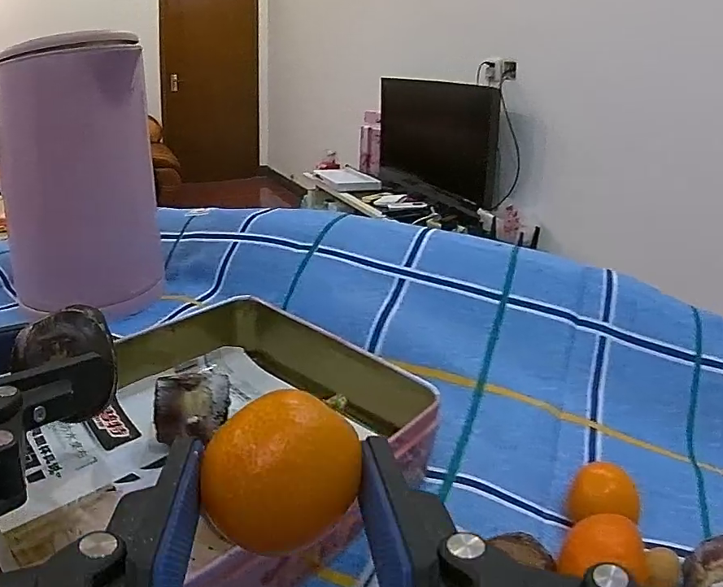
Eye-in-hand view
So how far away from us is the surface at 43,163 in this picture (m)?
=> In camera coordinates, the surface at 43,163 has a depth of 0.299 m.
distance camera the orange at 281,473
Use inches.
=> The orange at 281,473 sits 3.9 in from the camera.
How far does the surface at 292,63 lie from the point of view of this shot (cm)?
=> In camera coordinates, the surface at 292,63 has a depth of 353.1 cm.
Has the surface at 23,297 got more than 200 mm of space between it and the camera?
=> Yes
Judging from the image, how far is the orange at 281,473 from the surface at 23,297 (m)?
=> Going straight from the orange at 281,473 to the surface at 23,297 covers 0.359 m.
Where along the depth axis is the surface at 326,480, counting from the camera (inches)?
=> Measured from the camera, the surface at 326,480 is 4.0 in away.
